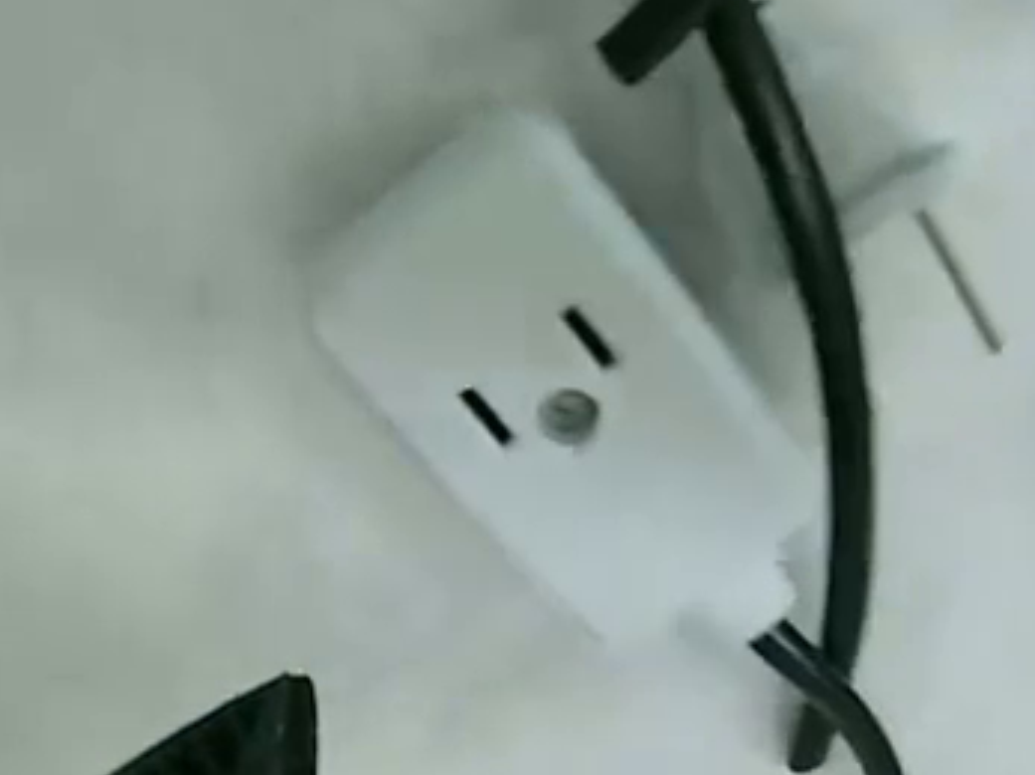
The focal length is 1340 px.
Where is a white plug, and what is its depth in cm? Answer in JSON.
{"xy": [496, 305], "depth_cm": 12.4}
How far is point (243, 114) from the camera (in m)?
0.135
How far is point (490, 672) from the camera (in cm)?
16.0
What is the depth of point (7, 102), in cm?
13.4
